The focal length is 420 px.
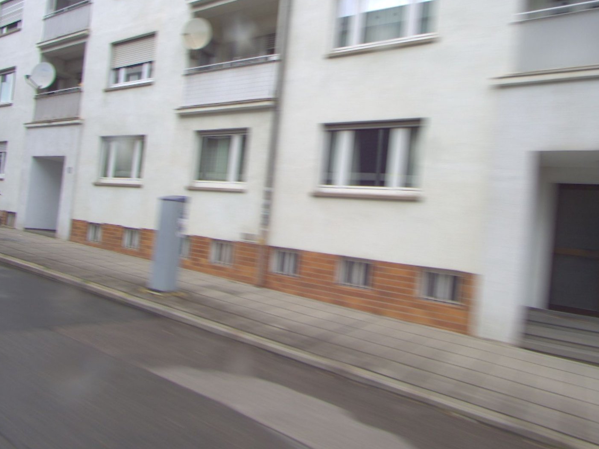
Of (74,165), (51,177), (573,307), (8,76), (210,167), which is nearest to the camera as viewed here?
(573,307)

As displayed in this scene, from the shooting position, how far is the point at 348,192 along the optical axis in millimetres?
8331

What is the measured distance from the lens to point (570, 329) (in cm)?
628

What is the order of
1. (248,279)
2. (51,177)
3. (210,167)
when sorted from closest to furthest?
(248,279) → (210,167) → (51,177)

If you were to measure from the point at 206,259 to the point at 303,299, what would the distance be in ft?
9.72

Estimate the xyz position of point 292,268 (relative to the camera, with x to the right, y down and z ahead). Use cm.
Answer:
(-16, 96, 955)

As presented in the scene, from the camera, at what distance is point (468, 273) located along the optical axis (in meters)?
6.77

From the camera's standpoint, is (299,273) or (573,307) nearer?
(573,307)

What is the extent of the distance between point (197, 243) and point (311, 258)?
329cm

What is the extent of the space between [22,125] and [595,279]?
18197 millimetres

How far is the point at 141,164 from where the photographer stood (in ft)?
41.0

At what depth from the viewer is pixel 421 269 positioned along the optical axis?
7194mm

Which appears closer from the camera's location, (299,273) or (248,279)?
(299,273)

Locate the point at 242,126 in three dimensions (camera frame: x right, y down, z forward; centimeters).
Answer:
(-130, -218, 986)

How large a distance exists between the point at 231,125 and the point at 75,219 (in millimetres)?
6775

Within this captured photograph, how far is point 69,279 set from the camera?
27.1 ft

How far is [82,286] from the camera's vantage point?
7.83m

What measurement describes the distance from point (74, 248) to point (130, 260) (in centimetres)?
249

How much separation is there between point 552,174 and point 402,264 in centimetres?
302

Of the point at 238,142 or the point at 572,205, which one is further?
the point at 238,142

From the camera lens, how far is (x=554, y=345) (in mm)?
6044

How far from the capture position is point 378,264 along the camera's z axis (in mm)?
7646

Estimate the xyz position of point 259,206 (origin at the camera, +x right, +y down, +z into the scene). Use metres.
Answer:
(-0.86, -0.38, 9.39)
